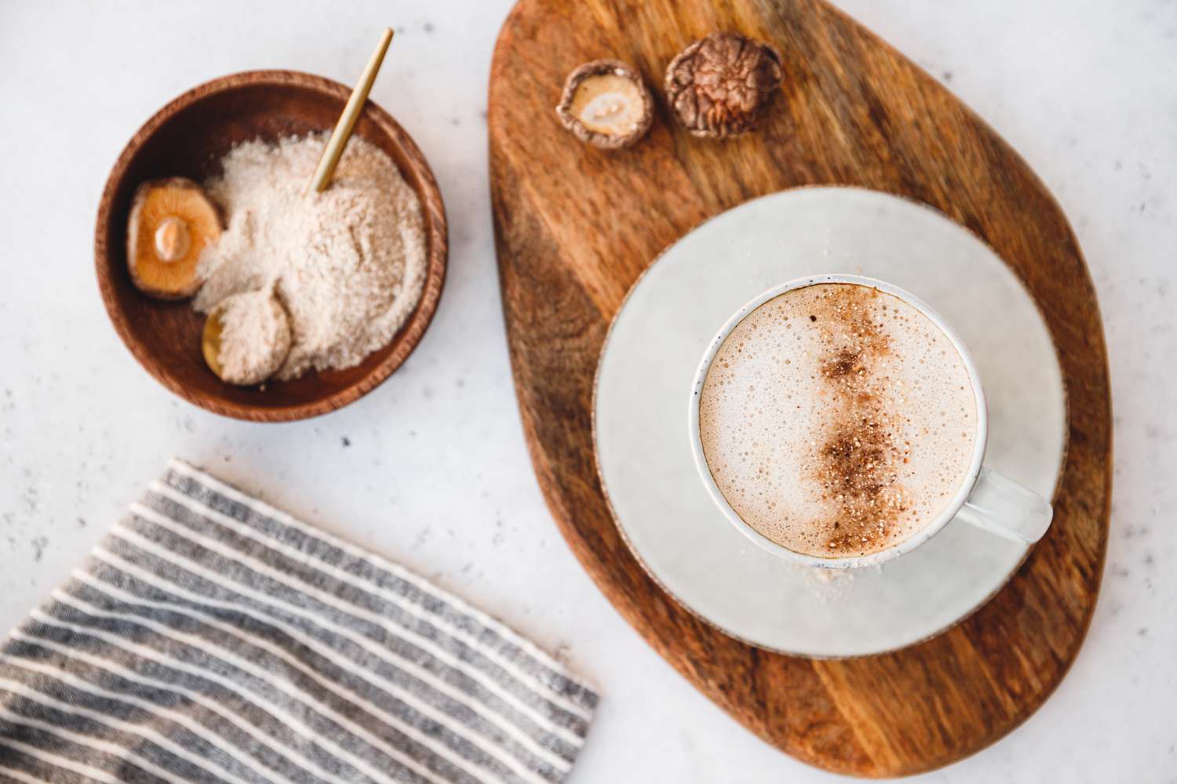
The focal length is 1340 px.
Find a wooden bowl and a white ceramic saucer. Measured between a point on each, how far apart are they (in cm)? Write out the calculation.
Wooden bowl: at (200, 159), depth ≈ 47.6 cm
White ceramic saucer: at (664, 442), depth ≈ 43.9 cm
Offset across the image ≈ 19.1 cm
Depth offset = 47.6 - 43.9 = 3.7 cm
Distance = √(offset across the image² + depth offset²) = √(19.1² + 3.7²) = 19.5 cm
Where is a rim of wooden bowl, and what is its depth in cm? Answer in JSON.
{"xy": [402, 334], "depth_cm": 46.7}
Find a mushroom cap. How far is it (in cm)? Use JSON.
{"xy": [169, 237], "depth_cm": 46.0}
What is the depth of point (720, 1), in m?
0.449
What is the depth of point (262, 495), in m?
0.502
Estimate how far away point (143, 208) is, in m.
0.463
